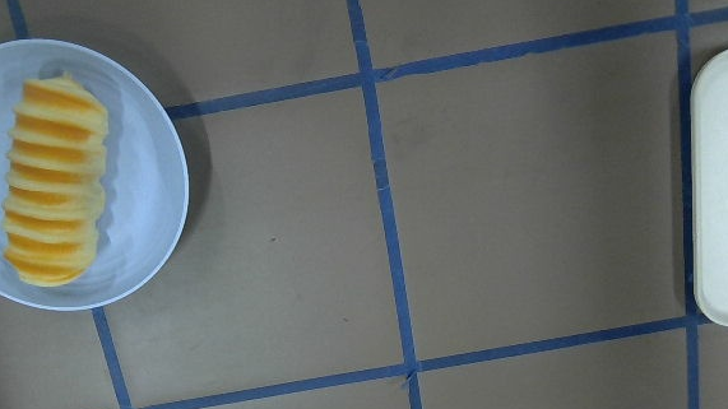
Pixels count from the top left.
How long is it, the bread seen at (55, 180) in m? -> 0.157 m.
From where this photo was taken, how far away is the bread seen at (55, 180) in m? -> 0.418 m.
